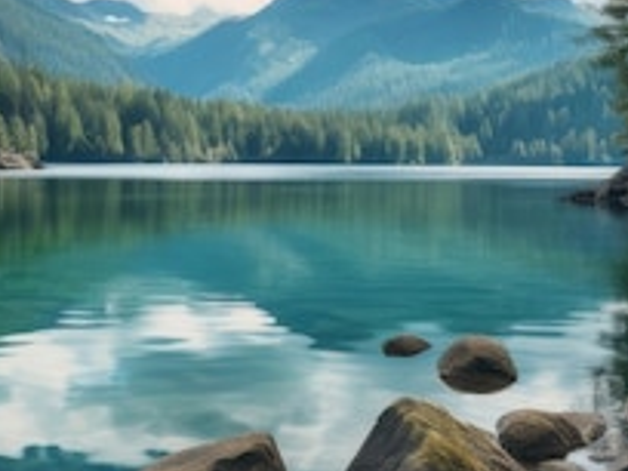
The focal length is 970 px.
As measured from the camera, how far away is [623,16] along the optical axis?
230 ft

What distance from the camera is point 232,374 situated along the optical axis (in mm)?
16614

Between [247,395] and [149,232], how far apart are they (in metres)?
29.5

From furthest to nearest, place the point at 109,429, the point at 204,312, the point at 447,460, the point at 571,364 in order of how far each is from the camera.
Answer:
the point at 204,312, the point at 571,364, the point at 109,429, the point at 447,460

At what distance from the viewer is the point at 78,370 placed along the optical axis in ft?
53.0

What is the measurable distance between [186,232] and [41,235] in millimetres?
7398

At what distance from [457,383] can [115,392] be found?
559 centimetres

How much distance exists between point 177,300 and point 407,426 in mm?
15242

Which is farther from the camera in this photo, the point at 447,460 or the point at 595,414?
the point at 595,414

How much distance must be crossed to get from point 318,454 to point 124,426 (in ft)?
9.02

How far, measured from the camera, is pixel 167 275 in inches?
1154

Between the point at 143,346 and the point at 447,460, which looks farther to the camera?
the point at 143,346

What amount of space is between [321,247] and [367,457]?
29386mm

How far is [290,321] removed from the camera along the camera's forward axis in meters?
22.2

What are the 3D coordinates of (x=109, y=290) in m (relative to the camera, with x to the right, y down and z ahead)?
(-5.57, 1.50, 25.52)

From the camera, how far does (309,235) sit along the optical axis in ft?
149

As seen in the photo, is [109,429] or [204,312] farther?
[204,312]

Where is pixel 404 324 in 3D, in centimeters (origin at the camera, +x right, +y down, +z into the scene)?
(192, 201, 2238)

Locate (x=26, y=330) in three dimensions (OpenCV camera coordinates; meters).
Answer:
(-5.99, 1.99, 19.37)

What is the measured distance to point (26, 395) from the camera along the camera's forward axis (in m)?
14.3

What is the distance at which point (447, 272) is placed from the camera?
32331 millimetres

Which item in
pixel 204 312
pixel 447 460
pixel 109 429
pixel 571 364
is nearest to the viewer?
pixel 447 460

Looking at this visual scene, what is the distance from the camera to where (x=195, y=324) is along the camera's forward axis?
69.5 ft
